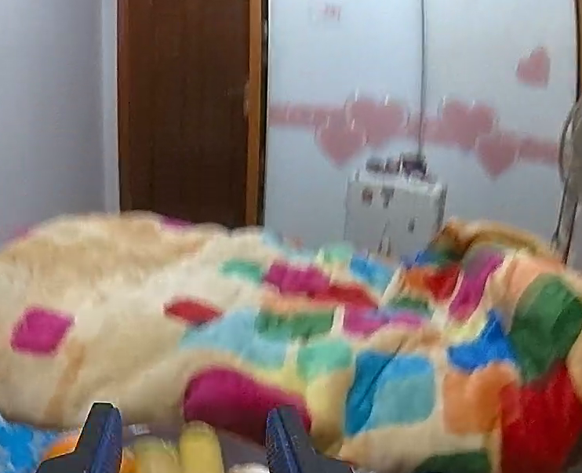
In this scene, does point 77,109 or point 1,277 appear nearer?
point 1,277

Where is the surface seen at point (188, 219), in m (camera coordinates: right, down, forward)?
(-0.607, -0.107, 2.857)

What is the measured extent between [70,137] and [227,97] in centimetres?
90.1

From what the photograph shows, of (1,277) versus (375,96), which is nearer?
(1,277)

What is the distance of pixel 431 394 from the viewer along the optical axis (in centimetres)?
59.0

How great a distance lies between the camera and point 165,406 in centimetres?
53.2

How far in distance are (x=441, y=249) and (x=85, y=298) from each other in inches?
34.05

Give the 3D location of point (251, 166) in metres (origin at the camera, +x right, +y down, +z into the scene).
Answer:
(-0.169, -0.309, 2.134)

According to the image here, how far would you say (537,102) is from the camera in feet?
6.423

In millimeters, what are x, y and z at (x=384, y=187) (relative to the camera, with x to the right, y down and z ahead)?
(351, -183, 1781)

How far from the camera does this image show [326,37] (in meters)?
2.023

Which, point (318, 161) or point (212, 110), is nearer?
point (318, 161)

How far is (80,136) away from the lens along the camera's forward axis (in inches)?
98.87

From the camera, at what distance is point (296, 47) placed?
204.9 centimetres

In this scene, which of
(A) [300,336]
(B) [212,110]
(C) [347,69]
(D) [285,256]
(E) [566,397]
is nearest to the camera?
(E) [566,397]

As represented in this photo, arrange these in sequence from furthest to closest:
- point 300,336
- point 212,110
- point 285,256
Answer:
1. point 212,110
2. point 285,256
3. point 300,336

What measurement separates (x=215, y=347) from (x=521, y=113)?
1.942m

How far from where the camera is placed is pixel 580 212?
5.992ft

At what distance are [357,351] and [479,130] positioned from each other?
5.556ft

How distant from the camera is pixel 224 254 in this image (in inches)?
40.53

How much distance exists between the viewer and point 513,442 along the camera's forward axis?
1.716 feet

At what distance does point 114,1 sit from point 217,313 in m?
2.580

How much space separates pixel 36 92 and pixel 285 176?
1249 millimetres
